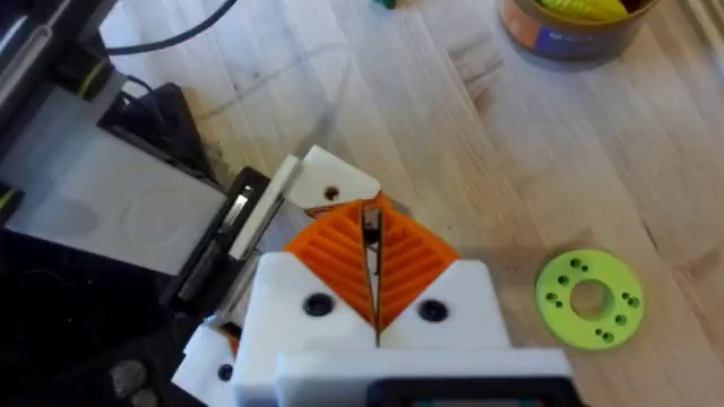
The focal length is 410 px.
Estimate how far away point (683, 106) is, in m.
0.39
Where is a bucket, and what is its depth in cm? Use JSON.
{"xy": [561, 39], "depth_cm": 35.3}
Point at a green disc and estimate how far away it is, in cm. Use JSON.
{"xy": [600, 332], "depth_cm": 37.1}
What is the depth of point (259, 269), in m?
0.15
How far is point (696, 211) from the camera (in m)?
0.38
